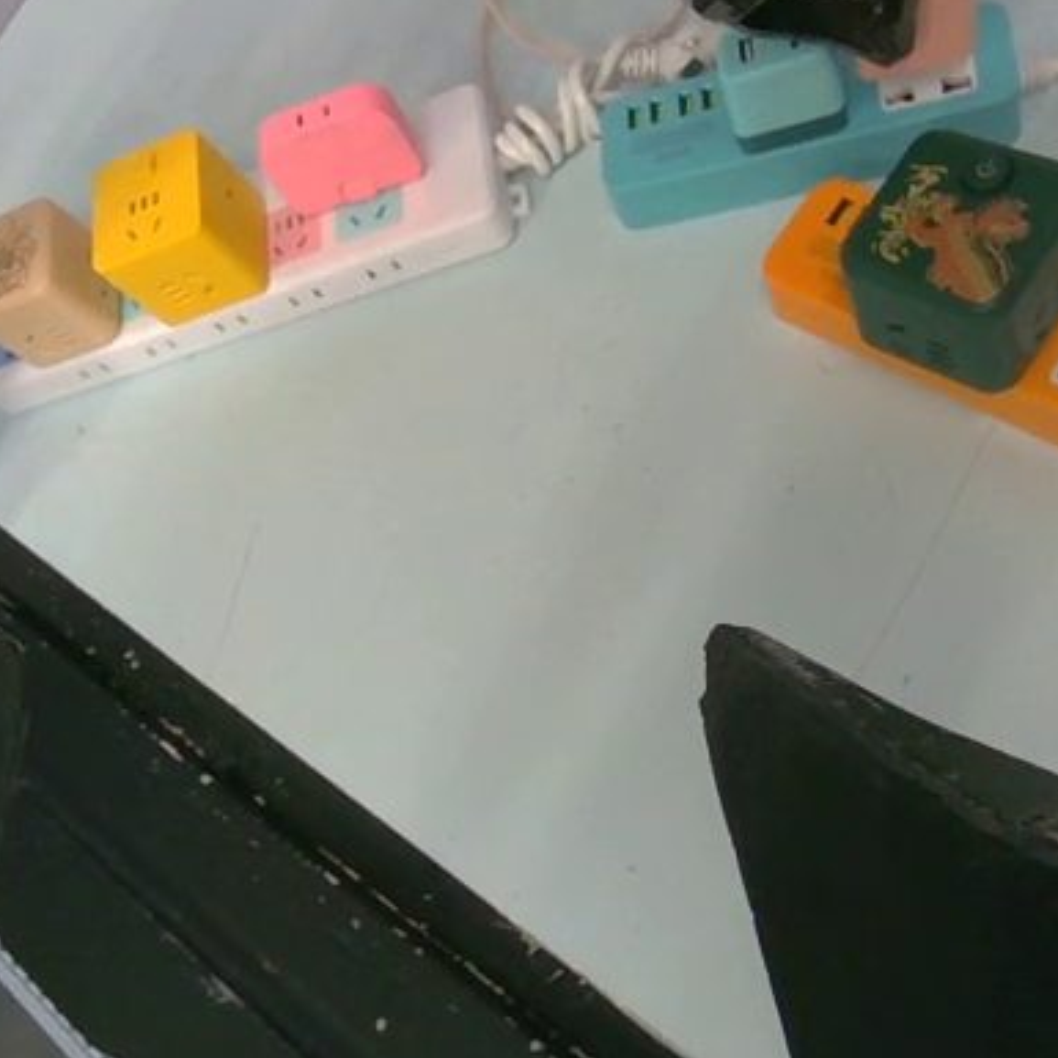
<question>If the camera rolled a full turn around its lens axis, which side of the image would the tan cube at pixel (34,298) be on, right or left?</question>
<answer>left</answer>
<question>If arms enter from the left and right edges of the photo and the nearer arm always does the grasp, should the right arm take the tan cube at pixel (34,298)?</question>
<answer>no</answer>
